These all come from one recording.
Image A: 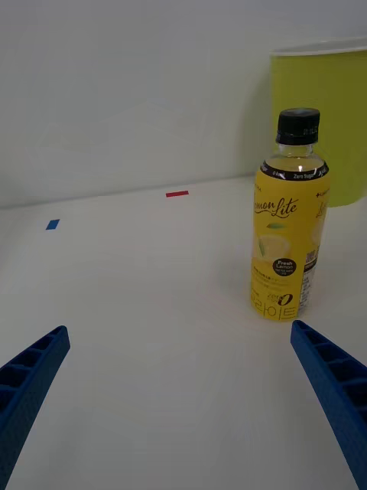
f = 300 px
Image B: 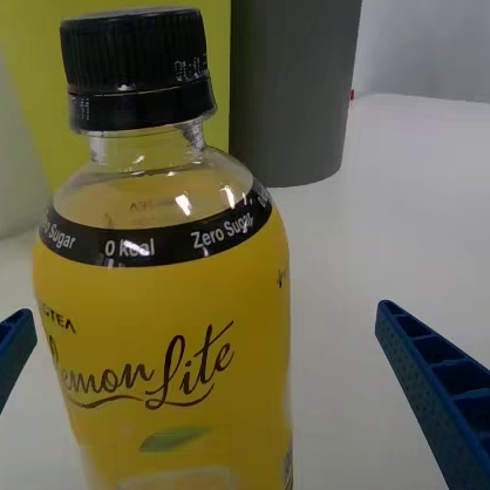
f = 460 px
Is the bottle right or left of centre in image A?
Right
